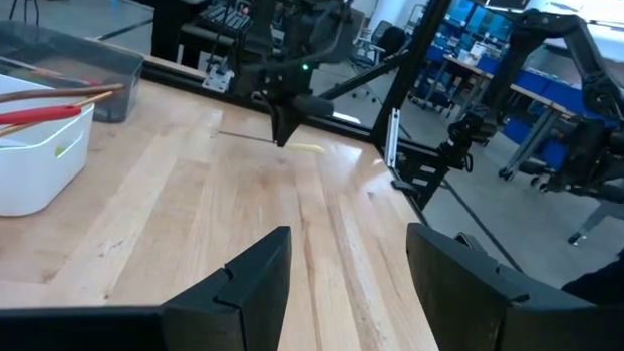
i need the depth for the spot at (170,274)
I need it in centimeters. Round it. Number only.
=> 32
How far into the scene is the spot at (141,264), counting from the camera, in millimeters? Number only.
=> 315
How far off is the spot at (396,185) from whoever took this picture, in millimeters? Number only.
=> 660
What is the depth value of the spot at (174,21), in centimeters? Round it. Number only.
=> 97
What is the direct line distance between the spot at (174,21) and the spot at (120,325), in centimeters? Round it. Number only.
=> 112
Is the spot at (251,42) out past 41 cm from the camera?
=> Yes.
